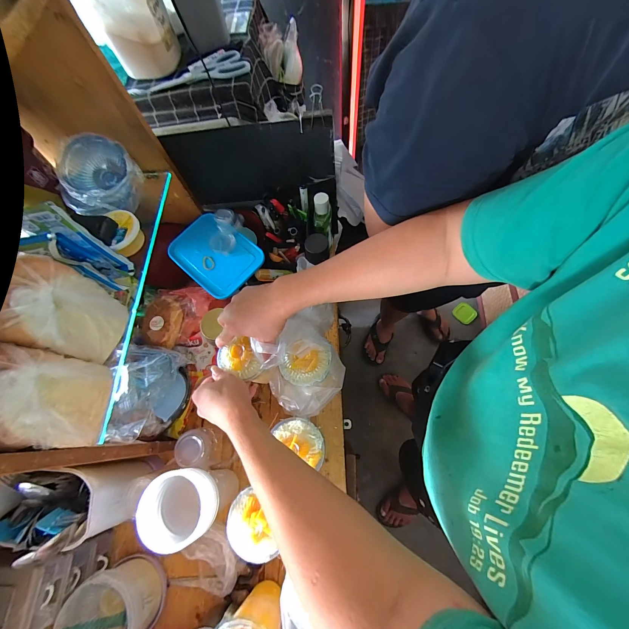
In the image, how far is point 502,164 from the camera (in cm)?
30.3

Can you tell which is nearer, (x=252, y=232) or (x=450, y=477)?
(x=450, y=477)

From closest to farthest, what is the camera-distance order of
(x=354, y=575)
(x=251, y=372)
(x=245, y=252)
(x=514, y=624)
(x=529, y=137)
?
(x=514, y=624)
(x=354, y=575)
(x=529, y=137)
(x=251, y=372)
(x=245, y=252)

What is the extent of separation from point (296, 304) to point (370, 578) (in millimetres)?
288

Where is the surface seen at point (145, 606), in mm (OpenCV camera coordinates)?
(-265, 458, 445)

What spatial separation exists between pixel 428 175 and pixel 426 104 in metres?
0.070

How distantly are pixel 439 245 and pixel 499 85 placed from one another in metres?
0.146

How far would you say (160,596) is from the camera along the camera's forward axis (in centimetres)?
47.9

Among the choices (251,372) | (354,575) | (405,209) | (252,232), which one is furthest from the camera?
(252,232)

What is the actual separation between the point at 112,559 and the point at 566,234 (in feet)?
2.706

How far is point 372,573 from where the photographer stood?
9.04 inches

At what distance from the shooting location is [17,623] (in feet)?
1.250

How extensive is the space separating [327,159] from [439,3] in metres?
0.329

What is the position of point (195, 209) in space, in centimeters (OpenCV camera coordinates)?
(-26.4, -23.4, 63.1)

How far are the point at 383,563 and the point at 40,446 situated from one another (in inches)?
13.31

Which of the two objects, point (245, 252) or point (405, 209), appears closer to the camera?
point (405, 209)

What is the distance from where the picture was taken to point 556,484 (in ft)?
0.675

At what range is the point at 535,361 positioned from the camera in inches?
10.16

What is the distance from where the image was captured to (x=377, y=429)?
4.297 ft

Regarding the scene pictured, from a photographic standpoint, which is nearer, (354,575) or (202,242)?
(354,575)

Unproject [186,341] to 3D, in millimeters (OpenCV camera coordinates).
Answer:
(-263, 57, 586)

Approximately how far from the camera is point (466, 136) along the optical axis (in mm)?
278

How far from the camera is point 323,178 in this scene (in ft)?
1.935
